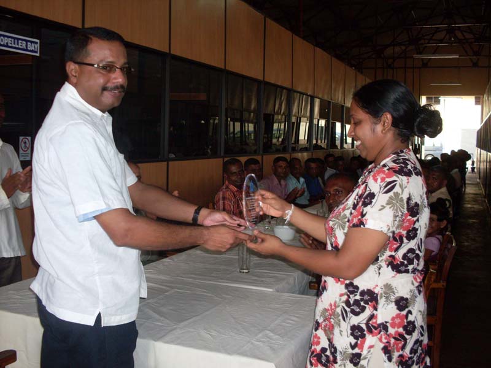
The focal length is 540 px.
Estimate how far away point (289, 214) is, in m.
1.608
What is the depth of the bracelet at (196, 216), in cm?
164.0
